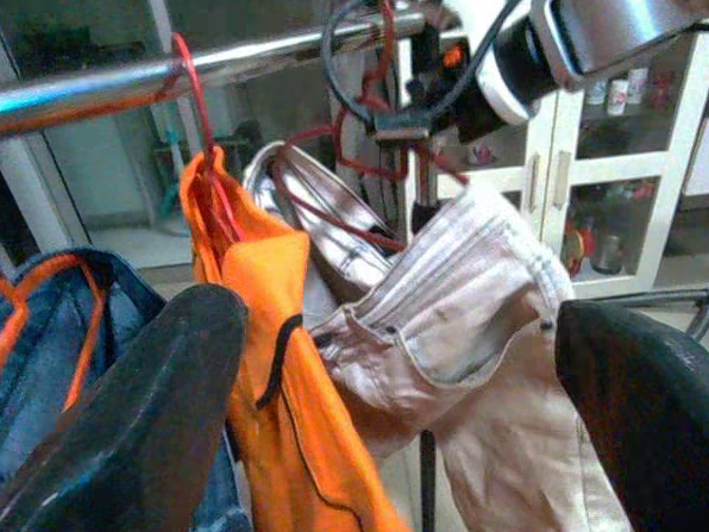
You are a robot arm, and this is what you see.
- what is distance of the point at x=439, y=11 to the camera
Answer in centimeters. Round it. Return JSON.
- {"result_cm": 30}
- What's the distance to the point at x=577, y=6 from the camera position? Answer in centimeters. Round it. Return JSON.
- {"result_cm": 24}
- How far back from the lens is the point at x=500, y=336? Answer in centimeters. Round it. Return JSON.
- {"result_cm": 33}
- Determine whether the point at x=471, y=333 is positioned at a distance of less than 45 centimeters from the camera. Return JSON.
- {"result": true}
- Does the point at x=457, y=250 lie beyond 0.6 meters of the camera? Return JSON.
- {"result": false}
